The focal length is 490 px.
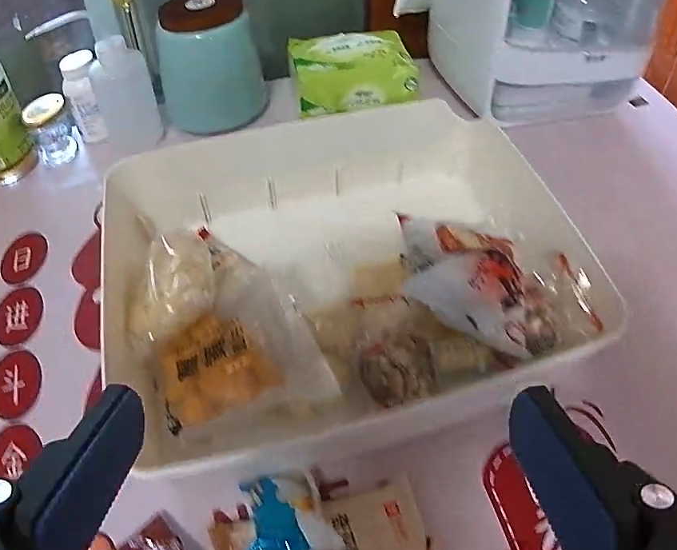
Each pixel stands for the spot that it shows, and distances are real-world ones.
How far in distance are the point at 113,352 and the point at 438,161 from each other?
1.051 ft

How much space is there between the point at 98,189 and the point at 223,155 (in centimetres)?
17.1

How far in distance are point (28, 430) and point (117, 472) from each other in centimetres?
28.7

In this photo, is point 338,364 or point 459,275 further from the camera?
point 338,364

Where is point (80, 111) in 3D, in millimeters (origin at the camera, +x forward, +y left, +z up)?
(449, 273, 172)

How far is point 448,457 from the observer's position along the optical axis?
30.3 centimetres

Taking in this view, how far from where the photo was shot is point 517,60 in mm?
413

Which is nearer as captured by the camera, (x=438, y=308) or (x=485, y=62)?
(x=438, y=308)

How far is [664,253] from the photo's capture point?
405mm

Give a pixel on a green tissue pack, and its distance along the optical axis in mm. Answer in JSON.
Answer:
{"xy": [353, 73], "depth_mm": 463}

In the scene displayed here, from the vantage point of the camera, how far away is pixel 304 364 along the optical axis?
269 millimetres

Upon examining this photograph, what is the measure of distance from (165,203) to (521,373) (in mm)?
298

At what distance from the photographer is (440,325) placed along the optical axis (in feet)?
1.008

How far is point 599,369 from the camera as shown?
338 millimetres

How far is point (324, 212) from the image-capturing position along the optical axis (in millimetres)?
423

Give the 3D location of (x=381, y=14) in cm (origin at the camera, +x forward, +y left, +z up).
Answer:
(54.6, -5.6, 32.0)

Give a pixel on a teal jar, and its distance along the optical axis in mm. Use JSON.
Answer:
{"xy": [212, 61], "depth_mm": 423}

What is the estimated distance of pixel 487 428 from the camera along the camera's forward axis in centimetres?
31.5

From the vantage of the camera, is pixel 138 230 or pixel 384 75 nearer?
pixel 138 230

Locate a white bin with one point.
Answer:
[324,432]

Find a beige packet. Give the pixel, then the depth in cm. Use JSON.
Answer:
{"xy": [372, 549], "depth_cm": 25.7}
